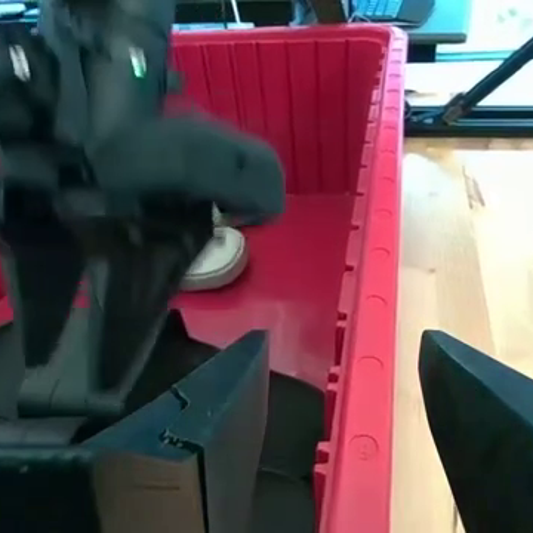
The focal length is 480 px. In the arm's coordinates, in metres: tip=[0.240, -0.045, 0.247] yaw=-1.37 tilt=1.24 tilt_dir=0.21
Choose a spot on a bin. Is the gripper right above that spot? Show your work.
Bin: at (382, 176)
Where the gripper would land: (330, 474)
Error right in the image: about 0.041 m
Error up in the image: about 0.177 m
Image right, in the arm's axes = (cos(yaw), sin(yaw)) = (cos(-1.37), sin(-1.37)) = (0.199, -0.980)
Image up, in the arm's axes = (-sin(yaw), cos(yaw)) = (0.980, 0.199)
Move = error right * image right + error up * image up = 0.041 * (0.199, -0.980) + 0.177 * (0.980, 0.199) = (0.182, -0.005) m
Target = tip + move = (0.240, -0.045) + (0.182, -0.005) = (0.422, -0.050) m
Distance to move = sqrt(0.182^2 + (-0.005)^2) = 0.182 m
Lined up (within 0.02 m)? 0.182 >= 0.02, so no
